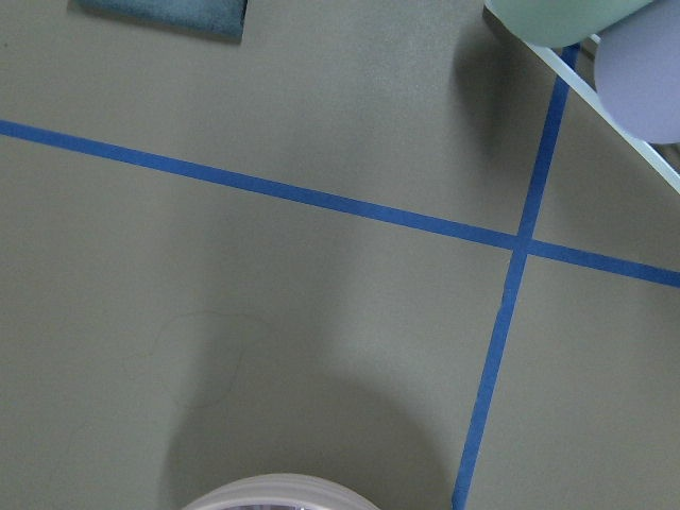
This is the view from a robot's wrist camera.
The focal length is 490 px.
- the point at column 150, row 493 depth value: 34.7 cm
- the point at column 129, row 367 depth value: 34.5 cm
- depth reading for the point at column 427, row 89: 32.7 cm
